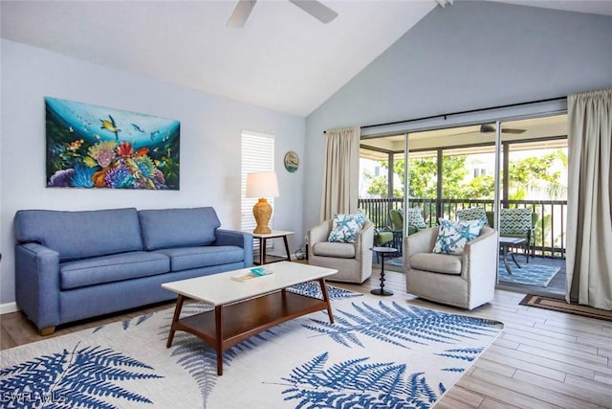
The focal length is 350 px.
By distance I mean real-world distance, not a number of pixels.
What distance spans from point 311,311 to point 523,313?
2.10 m

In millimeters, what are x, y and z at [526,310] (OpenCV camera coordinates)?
(2150, 1035, 3451)

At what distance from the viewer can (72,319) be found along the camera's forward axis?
293 centimetres

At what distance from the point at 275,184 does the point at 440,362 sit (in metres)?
3.21

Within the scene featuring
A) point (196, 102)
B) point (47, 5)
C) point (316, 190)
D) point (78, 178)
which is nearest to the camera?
point (47, 5)

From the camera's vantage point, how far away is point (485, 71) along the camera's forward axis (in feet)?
14.3

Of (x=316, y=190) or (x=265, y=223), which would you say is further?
(x=316, y=190)

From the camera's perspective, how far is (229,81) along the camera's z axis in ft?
15.9

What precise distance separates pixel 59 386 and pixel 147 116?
3.10 meters

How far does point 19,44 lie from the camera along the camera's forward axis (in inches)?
132

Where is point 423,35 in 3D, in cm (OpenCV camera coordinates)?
(162, -233, 489)

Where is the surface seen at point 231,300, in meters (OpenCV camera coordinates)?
(-0.48, 0.62, 2.28)

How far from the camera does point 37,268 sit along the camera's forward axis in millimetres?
2756

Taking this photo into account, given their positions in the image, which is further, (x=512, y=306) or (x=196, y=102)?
(x=196, y=102)

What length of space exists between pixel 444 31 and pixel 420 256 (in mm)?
3048

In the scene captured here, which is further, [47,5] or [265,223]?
[265,223]

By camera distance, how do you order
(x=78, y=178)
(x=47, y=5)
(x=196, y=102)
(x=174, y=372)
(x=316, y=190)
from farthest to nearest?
(x=316, y=190) > (x=196, y=102) > (x=78, y=178) > (x=47, y=5) > (x=174, y=372)

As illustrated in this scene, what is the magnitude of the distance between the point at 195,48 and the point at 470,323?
408 centimetres

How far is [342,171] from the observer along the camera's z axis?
570 centimetres

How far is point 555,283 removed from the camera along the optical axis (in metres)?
4.23

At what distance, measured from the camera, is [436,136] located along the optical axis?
490 centimetres

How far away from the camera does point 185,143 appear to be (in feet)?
15.5

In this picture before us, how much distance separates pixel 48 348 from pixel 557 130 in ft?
17.3
